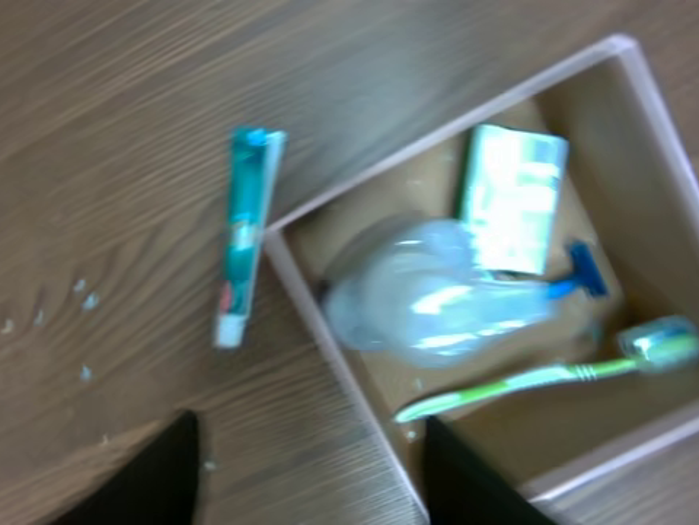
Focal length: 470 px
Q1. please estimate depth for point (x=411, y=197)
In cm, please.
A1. 32.6 centimeters

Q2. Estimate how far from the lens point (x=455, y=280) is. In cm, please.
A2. 19.0 centimeters

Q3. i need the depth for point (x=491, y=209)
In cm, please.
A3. 30.6 centimeters

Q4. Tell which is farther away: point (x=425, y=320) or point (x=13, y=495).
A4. Point (x=13, y=495)

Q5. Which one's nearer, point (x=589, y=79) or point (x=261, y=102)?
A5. Point (x=589, y=79)

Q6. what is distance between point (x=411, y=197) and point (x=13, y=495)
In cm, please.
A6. 37.2 centimeters

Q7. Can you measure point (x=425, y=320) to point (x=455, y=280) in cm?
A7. 2.1 centimeters

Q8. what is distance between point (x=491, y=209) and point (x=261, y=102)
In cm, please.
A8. 16.7 centimeters

